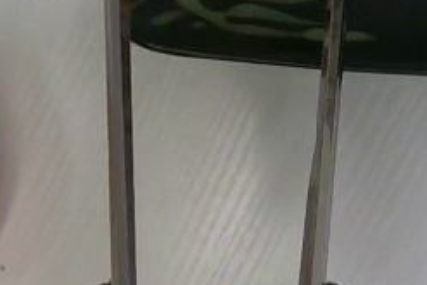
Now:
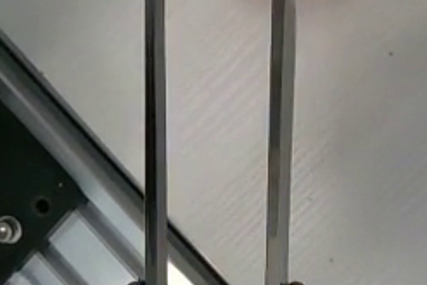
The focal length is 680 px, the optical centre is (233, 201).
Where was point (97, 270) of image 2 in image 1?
out of view
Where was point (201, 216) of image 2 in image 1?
out of view
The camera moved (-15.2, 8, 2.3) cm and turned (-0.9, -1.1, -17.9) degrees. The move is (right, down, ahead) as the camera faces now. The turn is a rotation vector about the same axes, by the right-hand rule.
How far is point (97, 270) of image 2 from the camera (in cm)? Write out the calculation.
Match in image 1: out of view, so can't triangulate
Depth by eye ≈ 31.4 cm
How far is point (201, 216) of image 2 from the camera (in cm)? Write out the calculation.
Match in image 1: out of view, so can't triangulate
Depth by eye ≈ 29.7 cm
